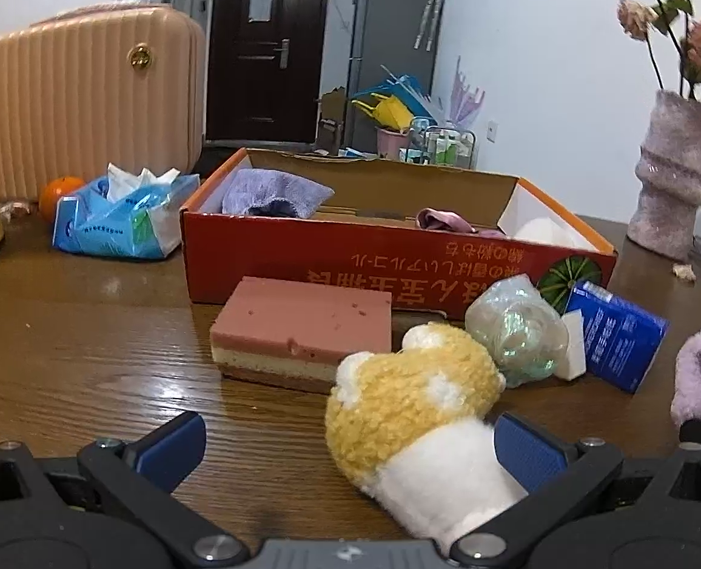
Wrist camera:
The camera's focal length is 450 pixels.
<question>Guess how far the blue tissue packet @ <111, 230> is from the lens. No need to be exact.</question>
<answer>approx. 36 cm</answer>
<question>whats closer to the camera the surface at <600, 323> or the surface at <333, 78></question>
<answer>the surface at <600, 323></answer>
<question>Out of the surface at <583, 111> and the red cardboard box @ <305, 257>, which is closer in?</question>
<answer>the red cardboard box @ <305, 257></answer>
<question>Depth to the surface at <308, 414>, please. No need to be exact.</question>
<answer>approx. 24 cm</answer>
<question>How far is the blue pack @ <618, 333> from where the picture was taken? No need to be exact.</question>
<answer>approx. 27 cm</answer>
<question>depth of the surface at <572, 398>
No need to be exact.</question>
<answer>approx. 26 cm</answer>
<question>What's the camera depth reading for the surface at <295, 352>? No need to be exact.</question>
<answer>approx. 24 cm</answer>
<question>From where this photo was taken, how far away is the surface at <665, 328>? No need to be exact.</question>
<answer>approx. 25 cm</answer>
